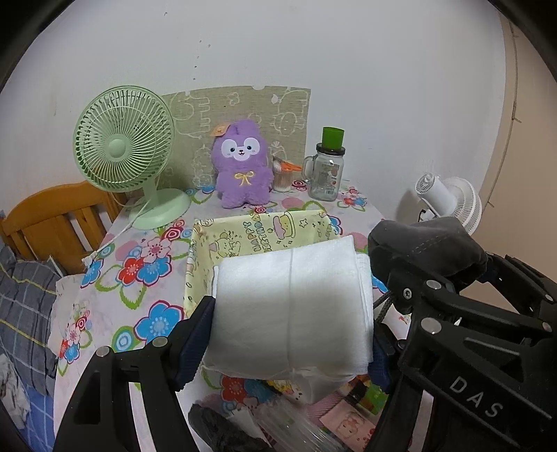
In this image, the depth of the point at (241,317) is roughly 9.6 centimetres.
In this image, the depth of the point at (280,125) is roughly 51.8 centimetres.
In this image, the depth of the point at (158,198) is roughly 48.3 centimetres.
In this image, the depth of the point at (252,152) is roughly 46.3 centimetres.
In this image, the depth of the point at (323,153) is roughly 46.1 centimetres.
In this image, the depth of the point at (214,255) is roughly 32.3 centimetres.
